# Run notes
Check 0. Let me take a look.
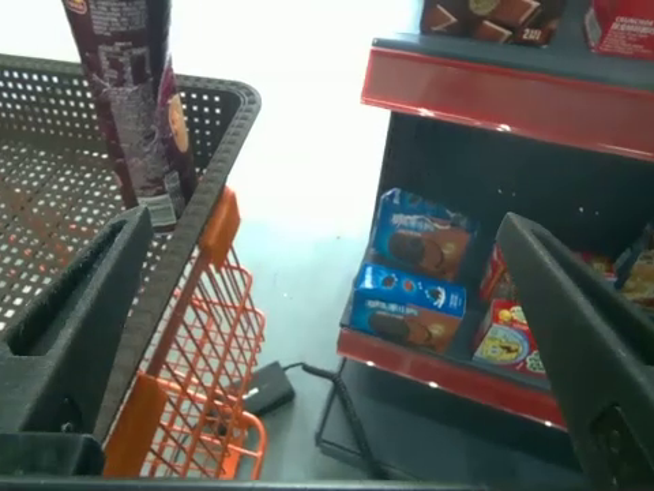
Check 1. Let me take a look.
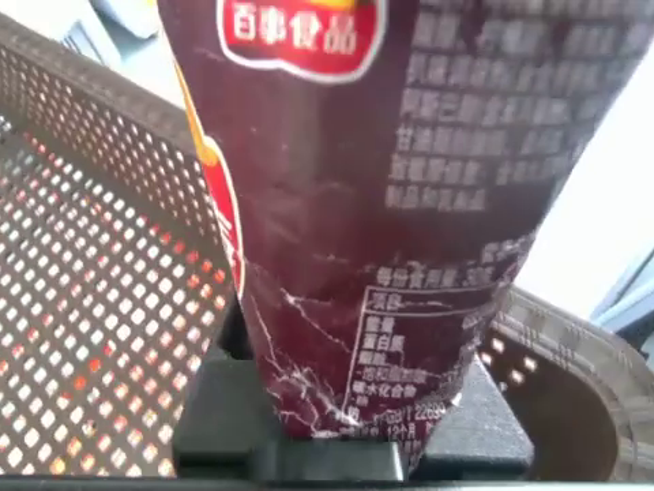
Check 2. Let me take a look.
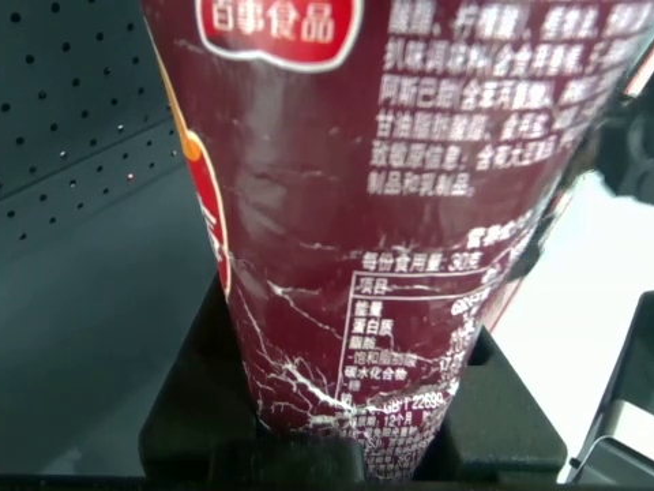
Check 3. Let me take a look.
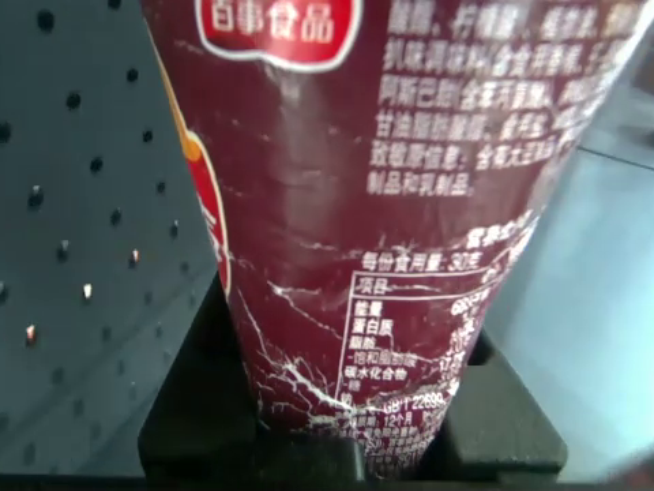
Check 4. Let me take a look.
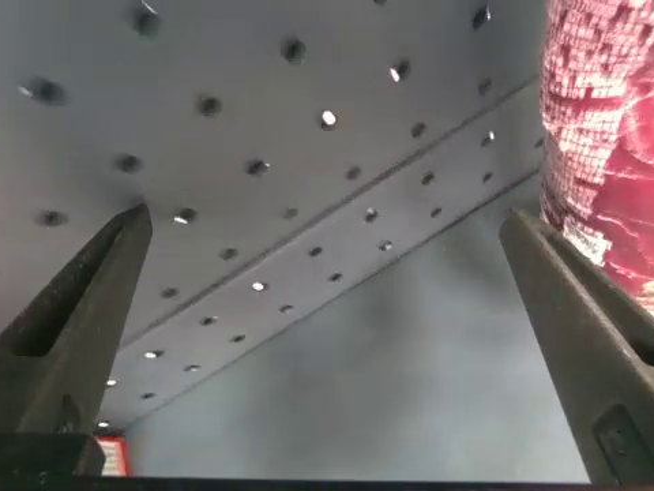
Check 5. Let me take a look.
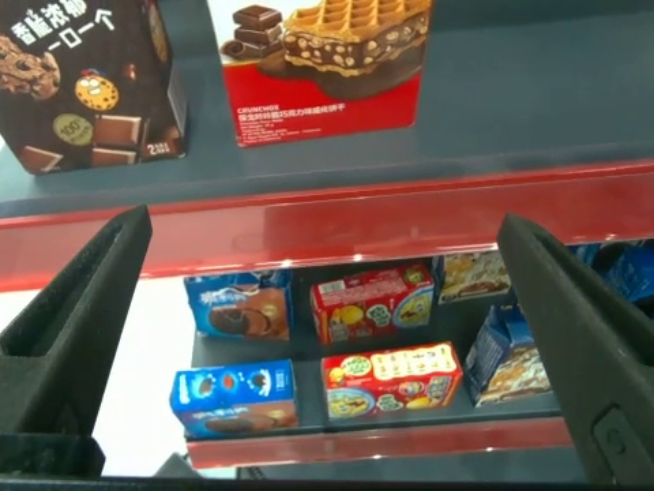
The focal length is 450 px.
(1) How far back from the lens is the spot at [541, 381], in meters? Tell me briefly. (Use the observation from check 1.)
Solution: Its depth is about 0.147 m.
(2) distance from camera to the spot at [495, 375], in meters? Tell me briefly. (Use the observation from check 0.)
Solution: The camera is 0.589 m from the spot at [495, 375].
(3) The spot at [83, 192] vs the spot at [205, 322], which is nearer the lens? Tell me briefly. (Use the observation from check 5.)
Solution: The nearer one is the spot at [83, 192].
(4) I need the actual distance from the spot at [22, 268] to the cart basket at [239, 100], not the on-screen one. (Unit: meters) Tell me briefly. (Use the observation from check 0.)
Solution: My estimate is 0.221 m.
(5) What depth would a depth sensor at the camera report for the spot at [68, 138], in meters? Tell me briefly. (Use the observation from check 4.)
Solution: About 0.096 m from the camera.
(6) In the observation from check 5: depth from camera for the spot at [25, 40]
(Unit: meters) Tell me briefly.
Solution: 0.180 m from the camera.
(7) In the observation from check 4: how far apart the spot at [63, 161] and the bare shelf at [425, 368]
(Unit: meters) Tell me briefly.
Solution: 0.148 m or so.
